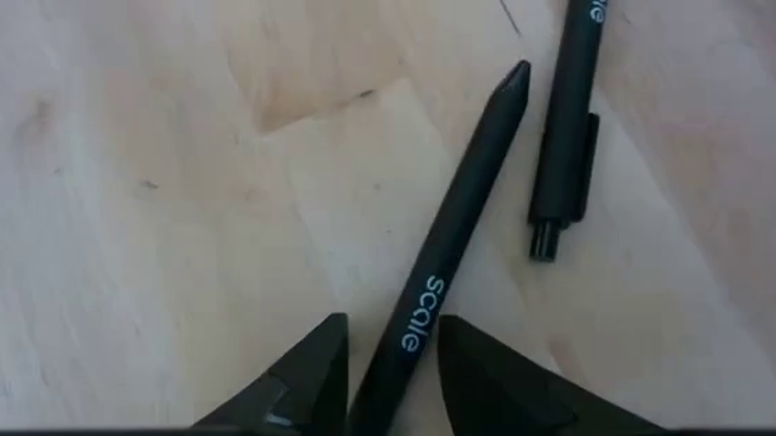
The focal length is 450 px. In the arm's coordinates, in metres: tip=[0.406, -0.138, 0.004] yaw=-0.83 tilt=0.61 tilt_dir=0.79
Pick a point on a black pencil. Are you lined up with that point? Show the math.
Black pencil: pixel (453, 244)
Spot straight below the gripper: (395, 334)
Offset right in the picture ≈ 0.013 m
Offset up in the picture ≈ 0.018 m
Picture right, in the arm's axes = (cos(yaw), sin(yaw)) = (cos(-0.83), sin(-0.83)) = (0.675, -0.738)
Picture up, in the arm's axes = (-sin(yaw), cos(yaw)) = (0.738, 0.675)
Move = offset right × picture right + offset up × picture up = 0.013 × (0.675, -0.738) + 0.018 × (0.738, 0.675) = (0.022, 0.003) m
Target = tip + move = (0.406, -0.138) + (0.022, 0.003) = (0.428, -0.135) m
Distance to move = √(0.022² + 0.003²) = 0.022 m
Lined up (within 0.02 m)? 0.022 ≥ 0.02, so no
